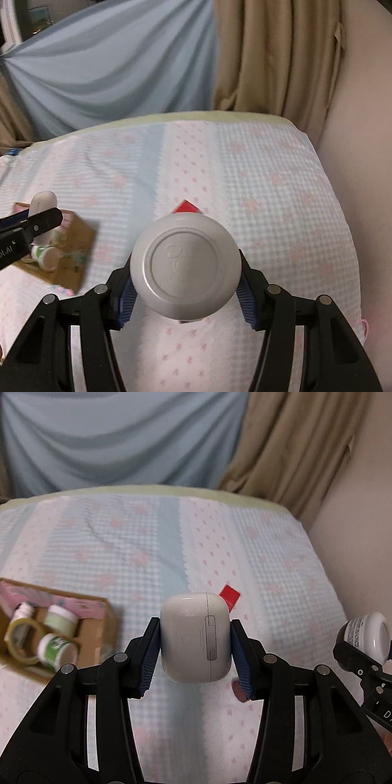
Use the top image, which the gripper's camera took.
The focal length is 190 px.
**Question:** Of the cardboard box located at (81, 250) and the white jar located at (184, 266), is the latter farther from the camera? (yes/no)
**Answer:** no

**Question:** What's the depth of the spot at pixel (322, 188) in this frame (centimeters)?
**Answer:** 44.5 cm

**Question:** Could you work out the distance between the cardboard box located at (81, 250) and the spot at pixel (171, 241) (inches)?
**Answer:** 15.1 in

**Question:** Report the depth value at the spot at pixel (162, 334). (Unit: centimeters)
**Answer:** 27.3 cm

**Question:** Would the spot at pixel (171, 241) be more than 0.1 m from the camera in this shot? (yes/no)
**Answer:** no

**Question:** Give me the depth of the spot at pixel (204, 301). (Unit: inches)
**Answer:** 2.8 in

